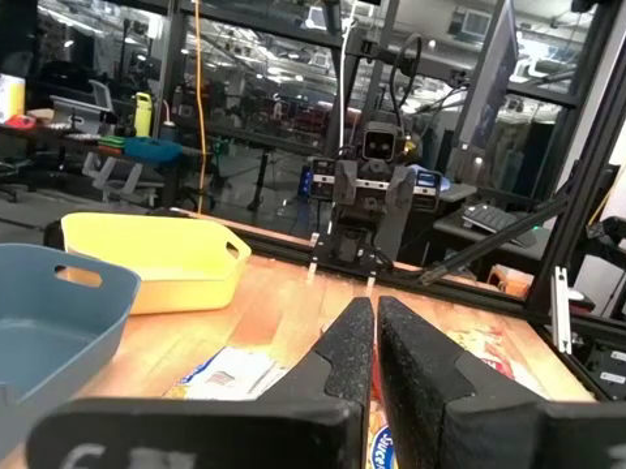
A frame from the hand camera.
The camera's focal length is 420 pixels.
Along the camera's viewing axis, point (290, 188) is 355 cm out.
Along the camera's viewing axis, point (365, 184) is 60 cm out.
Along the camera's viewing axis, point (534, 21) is 326 cm out.
